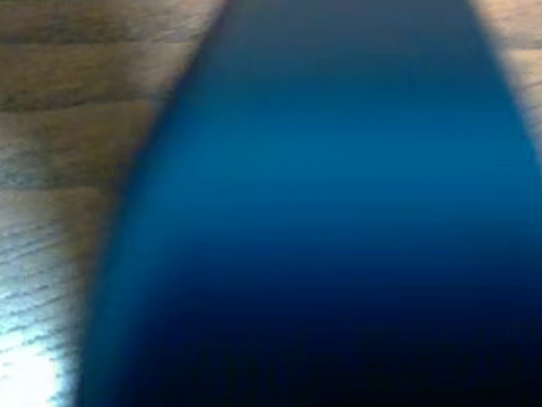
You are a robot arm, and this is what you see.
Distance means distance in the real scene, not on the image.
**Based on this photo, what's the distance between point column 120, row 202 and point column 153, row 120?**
2.2 centimeters.

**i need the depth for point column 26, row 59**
14.7 centimeters.

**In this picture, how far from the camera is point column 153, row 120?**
16.2 centimeters.

